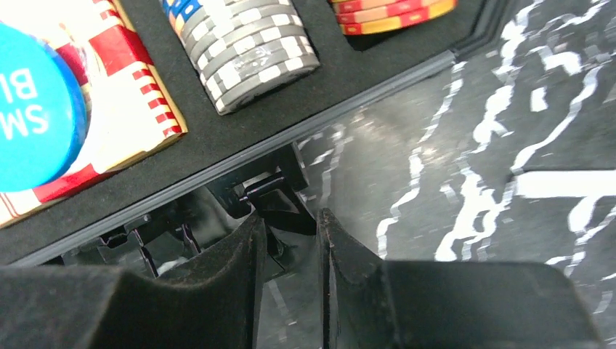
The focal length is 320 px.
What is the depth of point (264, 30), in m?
0.093
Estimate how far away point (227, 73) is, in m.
0.095
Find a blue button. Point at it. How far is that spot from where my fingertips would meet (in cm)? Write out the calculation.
Where the fingertips would meet: pixel (291, 215), depth ~ 14.9 cm
Blue button: pixel (43, 114), depth ~ 9.0 cm
Ahead = object depth - fingertip depth = 9.0 - 14.9 = -5.9 cm
Right of the fingertips ~ -6.8 cm
Down from the fingertips ~ -3.6 cm
Total distance = sqrt(ahead**2 + right**2 + down**2) = sqrt((-5.9)**2 + (-6.8)**2 + (-3.6)**2) = 9.7 cm
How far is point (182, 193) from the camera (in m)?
0.116
